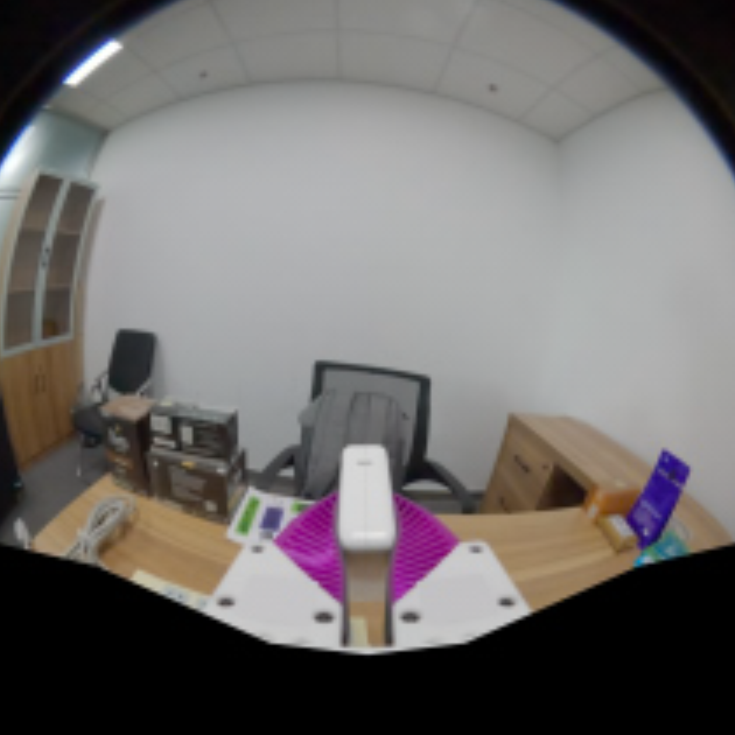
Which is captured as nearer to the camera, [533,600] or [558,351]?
[533,600]

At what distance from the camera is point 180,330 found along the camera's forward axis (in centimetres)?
144.6

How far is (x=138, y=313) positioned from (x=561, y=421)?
7.667 ft

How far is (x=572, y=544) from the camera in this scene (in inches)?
15.41

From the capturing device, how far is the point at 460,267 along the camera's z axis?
4.841 ft

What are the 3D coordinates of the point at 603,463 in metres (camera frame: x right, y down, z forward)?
(0.790, 0.314, 0.750)

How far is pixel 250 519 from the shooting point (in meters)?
0.406

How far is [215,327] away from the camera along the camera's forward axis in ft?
4.781

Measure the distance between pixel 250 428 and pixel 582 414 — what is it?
175.8 centimetres

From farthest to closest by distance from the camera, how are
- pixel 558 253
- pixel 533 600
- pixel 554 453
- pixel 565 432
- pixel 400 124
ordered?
pixel 558 253 > pixel 400 124 > pixel 565 432 > pixel 554 453 > pixel 533 600

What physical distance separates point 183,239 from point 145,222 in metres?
0.377

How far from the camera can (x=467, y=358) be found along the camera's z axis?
1.560 meters

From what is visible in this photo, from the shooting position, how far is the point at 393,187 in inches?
54.35

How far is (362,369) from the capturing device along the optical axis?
3.452ft

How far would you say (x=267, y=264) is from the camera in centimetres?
141.9

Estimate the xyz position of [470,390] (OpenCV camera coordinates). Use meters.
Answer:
(0.558, 0.120, 1.591)

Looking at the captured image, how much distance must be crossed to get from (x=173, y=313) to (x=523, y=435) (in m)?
1.820

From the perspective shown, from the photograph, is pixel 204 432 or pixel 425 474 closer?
pixel 204 432

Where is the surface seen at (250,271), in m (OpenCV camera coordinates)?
(-0.592, -0.490, 1.419)

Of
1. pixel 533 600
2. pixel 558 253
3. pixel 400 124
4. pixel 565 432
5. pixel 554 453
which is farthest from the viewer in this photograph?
pixel 558 253

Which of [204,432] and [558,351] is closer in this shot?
[204,432]

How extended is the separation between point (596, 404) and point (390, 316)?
113.1 cm

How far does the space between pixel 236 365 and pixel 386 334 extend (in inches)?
31.31
